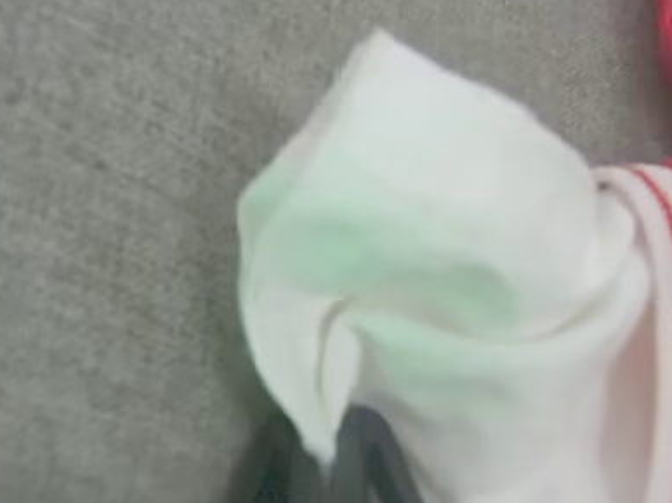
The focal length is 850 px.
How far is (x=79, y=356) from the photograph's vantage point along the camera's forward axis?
3.01 inches

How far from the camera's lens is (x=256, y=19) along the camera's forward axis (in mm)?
101

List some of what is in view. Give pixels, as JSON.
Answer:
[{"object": "wadded-up white sleeve", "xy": [424, 245]}]

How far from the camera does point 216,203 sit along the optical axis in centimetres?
8.9

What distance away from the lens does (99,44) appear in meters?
0.088

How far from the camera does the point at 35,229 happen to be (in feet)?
0.257

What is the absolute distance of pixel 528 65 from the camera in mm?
129

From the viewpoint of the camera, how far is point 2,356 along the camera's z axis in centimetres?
7.3

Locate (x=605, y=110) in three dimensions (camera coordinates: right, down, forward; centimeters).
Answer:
(4.4, -2.3, 14.0)

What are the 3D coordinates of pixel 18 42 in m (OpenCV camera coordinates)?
(-0.031, -0.020, 0.084)

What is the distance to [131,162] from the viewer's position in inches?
3.37
